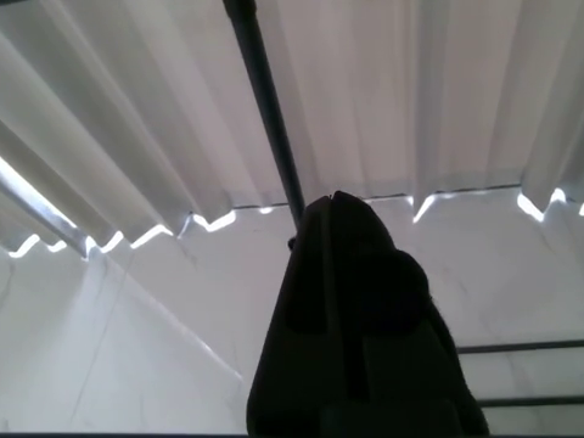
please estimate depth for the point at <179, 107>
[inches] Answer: It's roughly 47.8 in from the lens.
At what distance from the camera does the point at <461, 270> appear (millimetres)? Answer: Its depth is about 1265 mm.
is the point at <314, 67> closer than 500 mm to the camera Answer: No.
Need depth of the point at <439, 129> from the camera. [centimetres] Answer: Roughly 121.0 cm from the viewpoint.
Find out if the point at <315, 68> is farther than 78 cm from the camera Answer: Yes.
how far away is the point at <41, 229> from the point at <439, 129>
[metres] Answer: Approximately 1.574 m.
